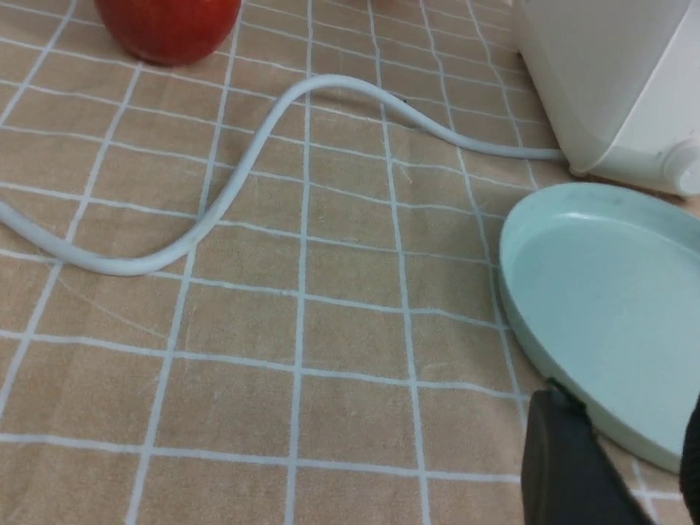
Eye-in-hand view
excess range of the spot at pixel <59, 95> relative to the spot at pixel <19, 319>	92 millimetres.
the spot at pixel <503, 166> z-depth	415 millimetres.
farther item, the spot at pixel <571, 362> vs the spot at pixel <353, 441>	The spot at pixel <571, 362>.
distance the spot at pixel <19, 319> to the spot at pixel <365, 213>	167 millimetres.
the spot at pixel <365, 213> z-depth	337 millimetres.
